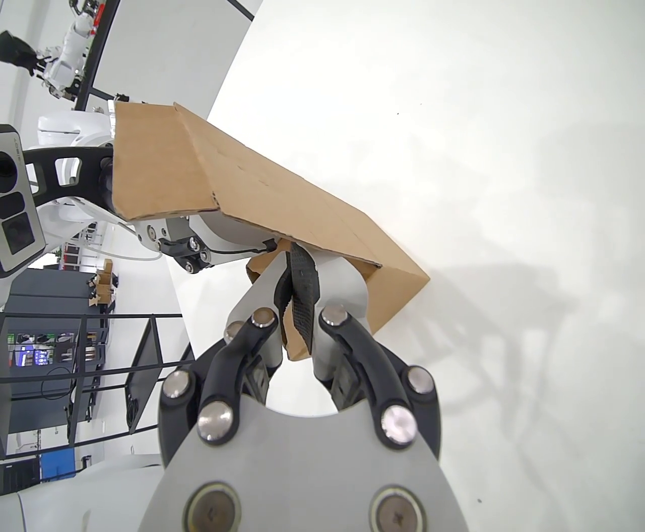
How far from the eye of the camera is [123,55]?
541 millimetres

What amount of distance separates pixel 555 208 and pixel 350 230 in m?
0.119

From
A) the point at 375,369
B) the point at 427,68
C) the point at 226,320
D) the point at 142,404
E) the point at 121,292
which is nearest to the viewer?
the point at 375,369

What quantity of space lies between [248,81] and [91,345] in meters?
4.793

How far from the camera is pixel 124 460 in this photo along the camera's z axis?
342 millimetres

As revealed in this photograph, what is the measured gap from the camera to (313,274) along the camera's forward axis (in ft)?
0.326

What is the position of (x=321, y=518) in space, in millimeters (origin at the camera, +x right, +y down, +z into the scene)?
(2, 49, 43)

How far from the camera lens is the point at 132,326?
319.3cm

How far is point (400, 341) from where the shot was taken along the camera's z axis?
180 mm

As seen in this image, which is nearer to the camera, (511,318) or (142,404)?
(511,318)

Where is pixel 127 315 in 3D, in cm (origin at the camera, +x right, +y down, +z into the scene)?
(-91.0, 27.7, 119.8)

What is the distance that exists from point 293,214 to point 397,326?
0.127m

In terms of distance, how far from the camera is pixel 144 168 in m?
0.071

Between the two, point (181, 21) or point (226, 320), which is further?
point (181, 21)

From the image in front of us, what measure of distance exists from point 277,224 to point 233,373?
0.051 meters

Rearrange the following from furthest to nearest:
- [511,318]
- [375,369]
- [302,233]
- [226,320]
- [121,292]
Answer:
[121,292] → [226,320] → [511,318] → [302,233] → [375,369]

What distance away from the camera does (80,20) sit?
3.741ft

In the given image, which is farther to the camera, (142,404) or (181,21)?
(142,404)

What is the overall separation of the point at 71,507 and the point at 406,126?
53.0 centimetres

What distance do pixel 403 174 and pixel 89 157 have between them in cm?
23.8

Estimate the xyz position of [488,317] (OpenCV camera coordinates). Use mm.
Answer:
(111, 36, 144)

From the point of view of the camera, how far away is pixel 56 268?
13.099 feet

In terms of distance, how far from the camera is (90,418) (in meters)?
3.453
